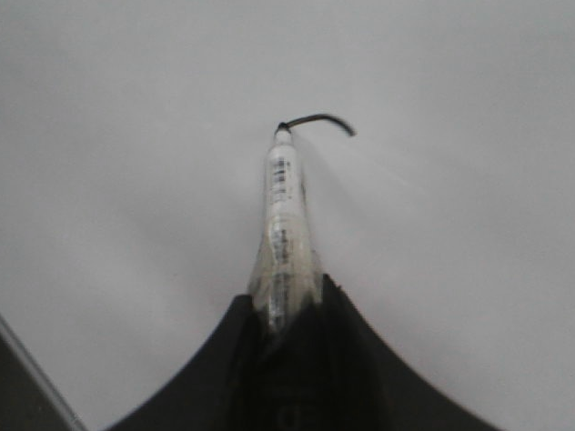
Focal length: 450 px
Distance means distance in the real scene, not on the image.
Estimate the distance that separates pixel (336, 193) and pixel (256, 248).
Taking depth into account, pixel (336, 193) and pixel (256, 248) are 5.2 centimetres apart.
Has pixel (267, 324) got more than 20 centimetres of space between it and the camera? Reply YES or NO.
NO
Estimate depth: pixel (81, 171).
Pixel (81, 171) is at a depth of 27.0 centimetres.
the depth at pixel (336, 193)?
The range from the camera to pixel (336, 193) is 20.9 centimetres.
